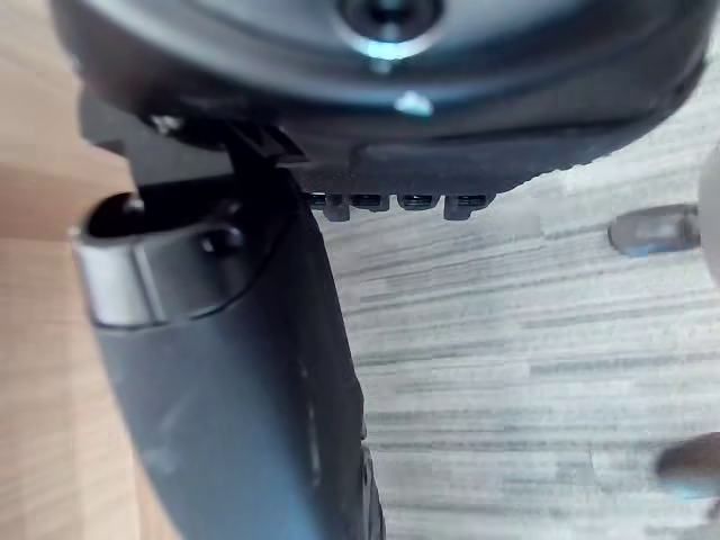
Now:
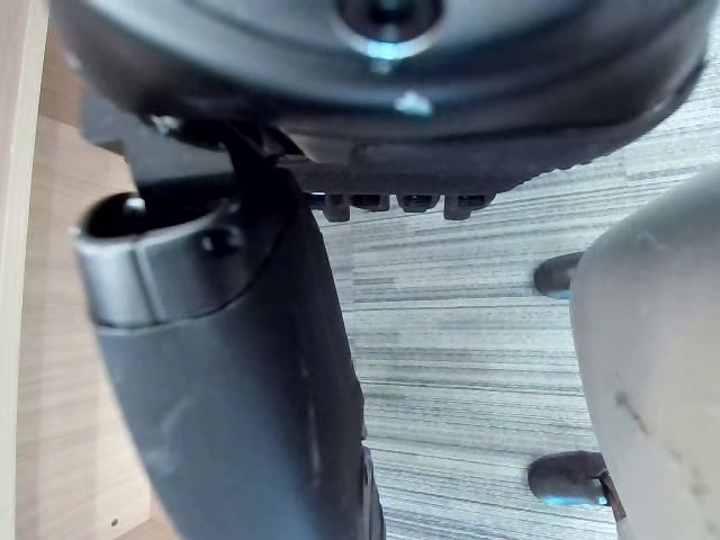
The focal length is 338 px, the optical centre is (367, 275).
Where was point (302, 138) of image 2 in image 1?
on the gripper
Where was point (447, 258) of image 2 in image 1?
[392, 311]
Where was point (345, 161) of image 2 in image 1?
on the gripper
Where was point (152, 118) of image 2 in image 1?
on the gripper
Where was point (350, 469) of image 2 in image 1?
on the gripper
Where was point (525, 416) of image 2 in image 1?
[480, 458]
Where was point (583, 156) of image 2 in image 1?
on the gripper
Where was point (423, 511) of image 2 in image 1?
out of view
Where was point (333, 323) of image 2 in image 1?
on the gripper
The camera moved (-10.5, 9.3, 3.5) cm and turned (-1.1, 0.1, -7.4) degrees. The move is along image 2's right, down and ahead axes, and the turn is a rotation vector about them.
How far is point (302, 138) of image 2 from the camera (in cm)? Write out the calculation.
Match in image 1: it moves with the camera, so can't triangulate
Depth ≈ 5.2 cm
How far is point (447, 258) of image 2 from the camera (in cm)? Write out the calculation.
Match in image 1: (392, 311)
Lens distortion: small
Corrected for the turn = (392, 311) rotated by (1.1, -0.1, 7.4) degrees = (387, 307)
Disparity in x = 387 − 447 = -60 px
Pixels from centre = 387 − 367 = 20 px
Depth = (focal length × move right − pixels from centre × move ahead) / disparity = (338 × (-10.5) − 20 × 3.5) / (-60) = (-3549 − 70) / (-60) = -3619 / (-60) = 60.3 cm
